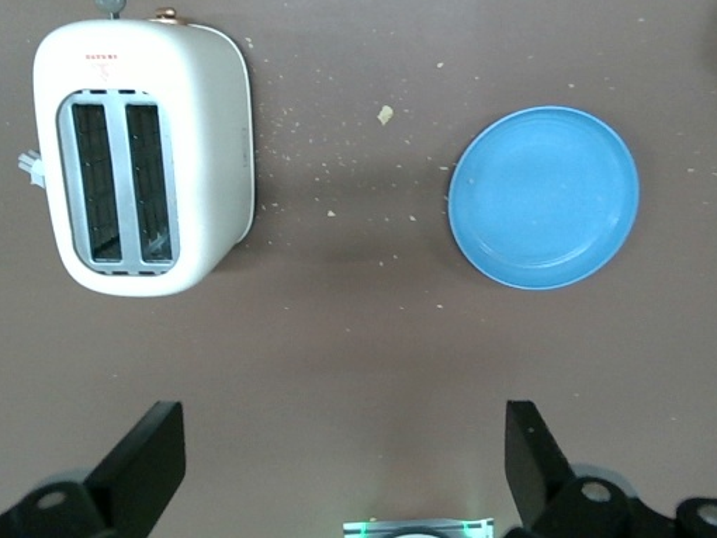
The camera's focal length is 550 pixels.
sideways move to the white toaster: left: 18 centimeters
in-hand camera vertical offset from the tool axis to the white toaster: up: 7 centimeters
